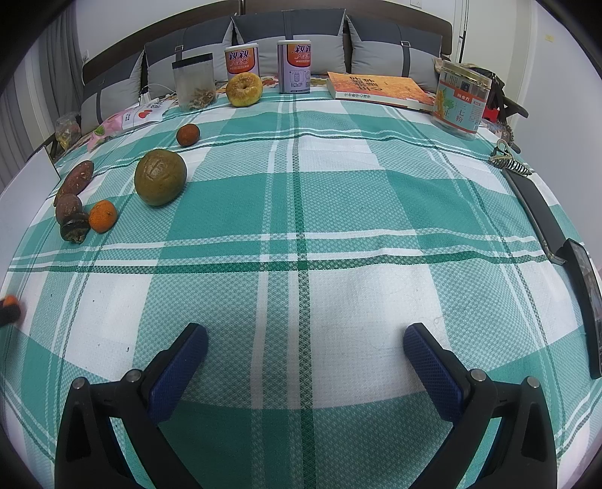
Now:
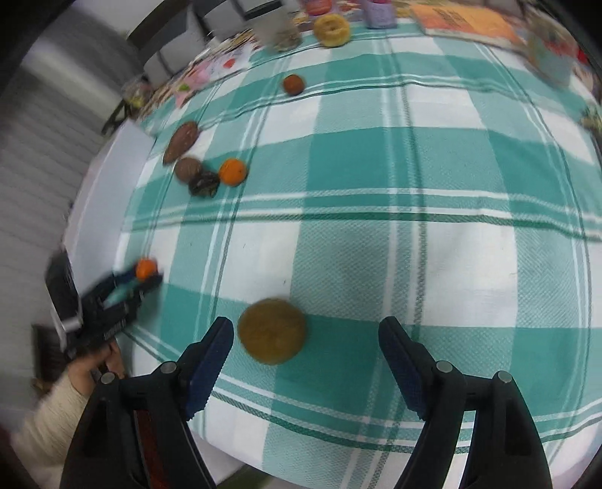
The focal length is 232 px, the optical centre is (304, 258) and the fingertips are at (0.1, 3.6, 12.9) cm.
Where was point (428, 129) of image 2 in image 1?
[316, 174]
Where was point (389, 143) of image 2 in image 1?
[269, 188]
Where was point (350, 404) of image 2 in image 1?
out of view
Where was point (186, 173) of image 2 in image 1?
[62, 212]
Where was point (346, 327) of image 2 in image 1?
[201, 413]
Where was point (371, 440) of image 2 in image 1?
out of view
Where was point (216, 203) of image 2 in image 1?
[81, 250]
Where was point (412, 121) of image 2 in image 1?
[300, 167]
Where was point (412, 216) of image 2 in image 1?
[289, 265]
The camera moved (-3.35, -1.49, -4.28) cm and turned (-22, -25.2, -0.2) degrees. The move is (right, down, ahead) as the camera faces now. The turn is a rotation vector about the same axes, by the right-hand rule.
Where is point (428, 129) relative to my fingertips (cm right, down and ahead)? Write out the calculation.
Match in image 1: (316, 174)
Lens distortion: too large to triangulate
Depth ≈ 17.3 cm
Right of the camera ≈ 11.8 cm
Down from the camera ≈ -12.3 cm
From the fingertips = (right, down, depth) − fingertips = (11.8, -12.3, 17.3) − (0.1, 3.6, 12.9) = (11.7, -15.9, 4.4) cm
Between the fingers? no
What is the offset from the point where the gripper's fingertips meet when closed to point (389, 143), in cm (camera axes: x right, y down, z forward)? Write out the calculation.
Match in image 1: (269, 188)
Lens distortion: too large to triangulate
Depth ≈ 18.6 cm
Right of the camera ≈ 7.9 cm
Down from the camera ≈ -10.7 cm
From the fingertips = (right, down, depth) − fingertips = (7.9, -10.7, 18.6) − (0.1, 3.6, 12.9) = (7.8, -14.3, 5.7) cm
Between the fingers? no
